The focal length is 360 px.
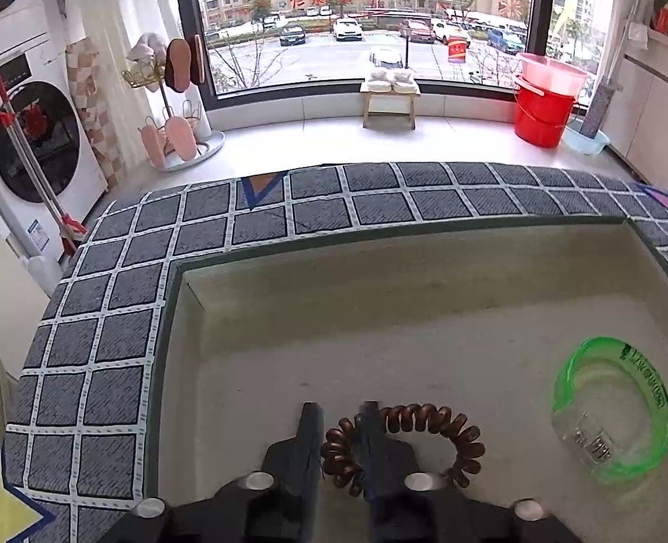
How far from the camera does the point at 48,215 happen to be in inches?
39.79

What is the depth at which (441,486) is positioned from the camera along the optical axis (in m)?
0.069

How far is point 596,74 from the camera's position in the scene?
1385mm

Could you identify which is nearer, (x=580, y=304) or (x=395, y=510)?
(x=395, y=510)

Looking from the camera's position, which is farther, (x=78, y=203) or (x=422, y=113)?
(x=422, y=113)

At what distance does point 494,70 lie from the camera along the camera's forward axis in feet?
5.153

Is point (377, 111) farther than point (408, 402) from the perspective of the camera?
Yes

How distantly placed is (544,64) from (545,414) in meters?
1.810

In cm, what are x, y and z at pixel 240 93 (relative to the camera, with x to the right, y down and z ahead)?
(-47.8, -93.8, 164.4)

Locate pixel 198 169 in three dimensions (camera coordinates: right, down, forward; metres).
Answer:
(-0.592, -0.465, 1.455)

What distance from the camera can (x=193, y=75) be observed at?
1.290 m

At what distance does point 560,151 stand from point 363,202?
181.6 centimetres

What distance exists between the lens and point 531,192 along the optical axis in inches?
10.14

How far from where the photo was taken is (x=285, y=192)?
264 mm

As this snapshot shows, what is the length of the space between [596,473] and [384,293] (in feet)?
0.463

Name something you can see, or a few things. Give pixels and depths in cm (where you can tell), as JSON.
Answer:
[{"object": "shallow tray", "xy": [397, 297], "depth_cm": 18.3}, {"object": "brown coiled bracelet", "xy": [431, 435]}, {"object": "green translucent bangle", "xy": [613, 412]}, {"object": "red bucket", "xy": [546, 107], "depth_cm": 135.8}, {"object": "washing machine", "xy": [60, 144], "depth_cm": 106.7}, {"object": "small stool", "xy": [391, 94], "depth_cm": 149.6}]

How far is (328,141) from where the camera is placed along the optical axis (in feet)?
5.043

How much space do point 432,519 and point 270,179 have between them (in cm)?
26.2
